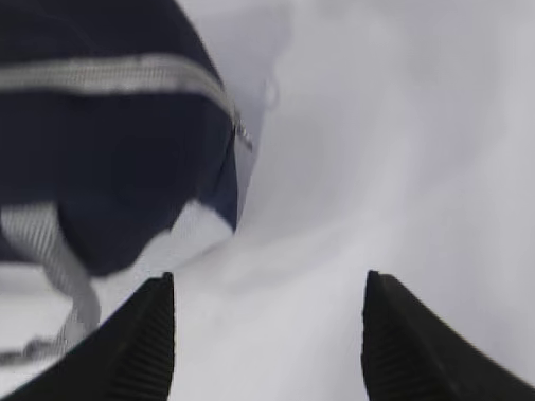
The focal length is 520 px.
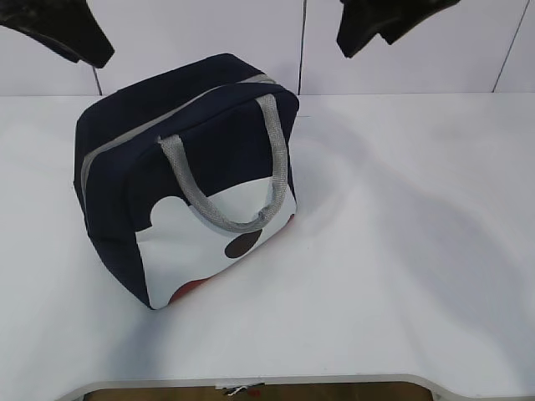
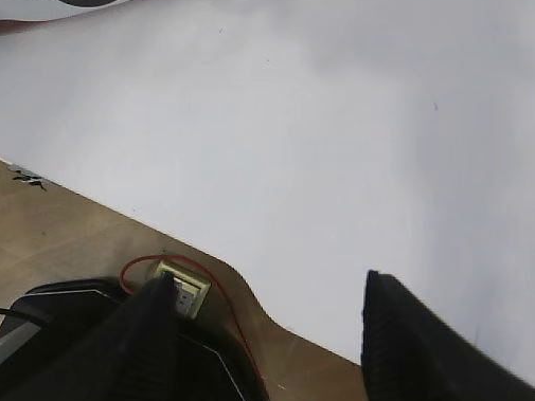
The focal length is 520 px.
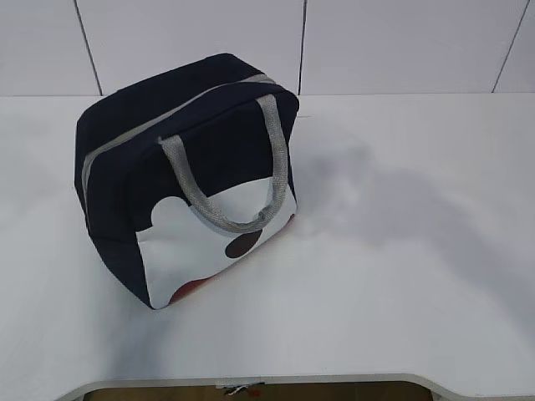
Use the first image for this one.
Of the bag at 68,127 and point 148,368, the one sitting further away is the bag at 68,127.
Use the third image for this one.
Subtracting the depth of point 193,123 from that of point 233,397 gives 59.5 cm.
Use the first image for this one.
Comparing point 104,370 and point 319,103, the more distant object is point 319,103.
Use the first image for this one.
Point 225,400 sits 37.2 cm from the camera.
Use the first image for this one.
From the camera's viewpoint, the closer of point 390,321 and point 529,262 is point 390,321.
